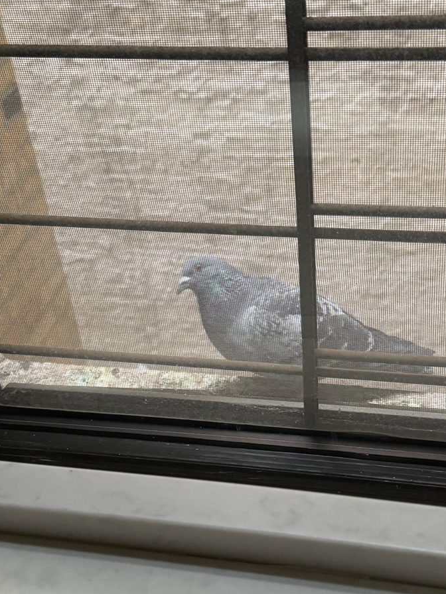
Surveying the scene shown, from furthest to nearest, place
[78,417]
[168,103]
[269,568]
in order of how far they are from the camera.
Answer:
[78,417], [168,103], [269,568]

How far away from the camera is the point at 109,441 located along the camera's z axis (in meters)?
0.88

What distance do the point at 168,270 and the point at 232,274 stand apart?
0.23 feet

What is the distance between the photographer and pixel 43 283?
0.91m

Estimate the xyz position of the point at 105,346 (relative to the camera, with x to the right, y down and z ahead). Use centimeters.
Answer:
(-14, 6, 94)

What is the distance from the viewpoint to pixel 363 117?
2.38 feet

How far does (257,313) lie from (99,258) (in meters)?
0.18

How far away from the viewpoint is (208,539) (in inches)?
18.0

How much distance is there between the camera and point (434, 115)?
2.30 feet

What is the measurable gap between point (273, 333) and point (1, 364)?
33cm

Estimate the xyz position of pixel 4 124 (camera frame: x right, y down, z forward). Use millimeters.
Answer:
(-221, -175, 822)

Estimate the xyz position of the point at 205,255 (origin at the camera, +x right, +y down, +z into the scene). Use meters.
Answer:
(-0.02, -0.04, 0.84)

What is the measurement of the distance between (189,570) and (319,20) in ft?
1.50

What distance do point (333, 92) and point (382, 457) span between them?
0.37 meters

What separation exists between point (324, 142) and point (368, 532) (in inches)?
16.6

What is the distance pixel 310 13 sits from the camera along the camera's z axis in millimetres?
676

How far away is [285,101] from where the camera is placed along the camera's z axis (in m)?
0.74

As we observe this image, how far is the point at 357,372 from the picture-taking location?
0.88 meters

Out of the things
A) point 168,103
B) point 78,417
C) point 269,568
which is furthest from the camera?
point 78,417

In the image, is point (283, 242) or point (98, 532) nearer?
point (98, 532)

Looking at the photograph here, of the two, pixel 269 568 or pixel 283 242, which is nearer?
pixel 269 568

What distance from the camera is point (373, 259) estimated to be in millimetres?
804
